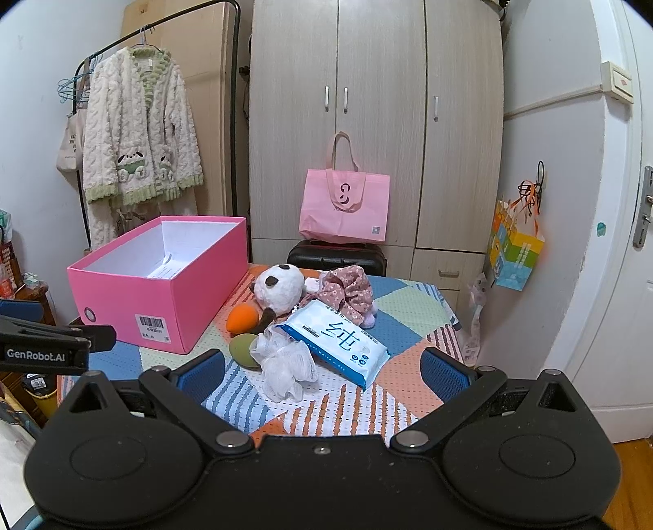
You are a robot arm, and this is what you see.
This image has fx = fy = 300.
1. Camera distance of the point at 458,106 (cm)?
96.1
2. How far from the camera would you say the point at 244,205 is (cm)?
147.2
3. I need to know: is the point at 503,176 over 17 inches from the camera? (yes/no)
Yes
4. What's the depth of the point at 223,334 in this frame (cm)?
41.1
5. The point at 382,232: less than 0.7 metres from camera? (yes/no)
No
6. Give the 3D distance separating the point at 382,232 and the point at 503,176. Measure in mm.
609
